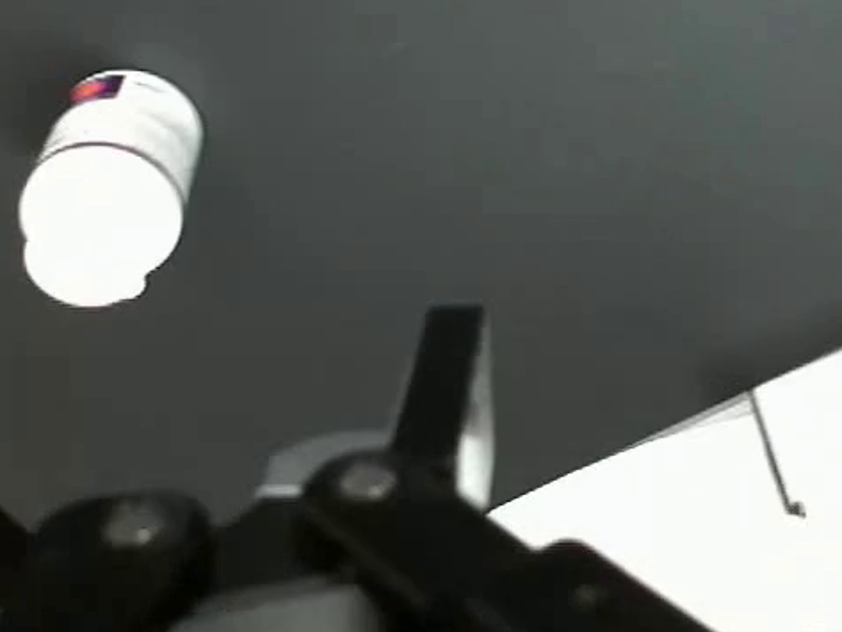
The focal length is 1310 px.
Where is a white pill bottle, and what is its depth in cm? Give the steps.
Location: (109, 184)
Endpoints: (40, 156), (181, 223)
Span in the image = √((181 - 40)² + (223 - 156)²) = 156 px
True span ≈ 5.5 cm
Distance = focal length × true span / span in the image = 1310 × 5.5 / 156 = 46.2 cm
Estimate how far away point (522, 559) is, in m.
0.096
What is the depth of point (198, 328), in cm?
60.9
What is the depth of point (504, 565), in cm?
9.6
